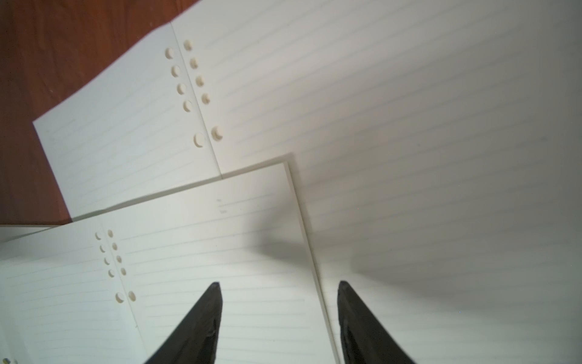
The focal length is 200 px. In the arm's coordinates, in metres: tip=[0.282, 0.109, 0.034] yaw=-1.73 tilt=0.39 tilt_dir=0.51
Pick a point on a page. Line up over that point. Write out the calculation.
Page: pixel (122, 148)
Going straight down, the gripper lands at: (296, 268)
Error right in the picture ≈ -0.119 m
Error up in the picture ≈ 0.062 m
Picture right, in the arm's axes = (cos(yaw), sin(yaw)) = (cos(-1.73), sin(-1.73)) = (-0.159, -0.987)
Picture up, in the arm's axes = (-sin(yaw), cos(yaw)) = (0.987, -0.159)
Move = error right × picture right + error up × picture up = -0.119 × (-0.159, -0.987) + 0.062 × (0.987, -0.159) = (0.080, 0.108) m
New position = tip + move = (0.282, 0.109) + (0.080, 0.108) = (0.362, 0.217) m
Length of the move = √(0.080² + 0.108²) = 0.134 m
Lined up before the move (within 0.02 m)? 0.134 ≥ 0.02, so no
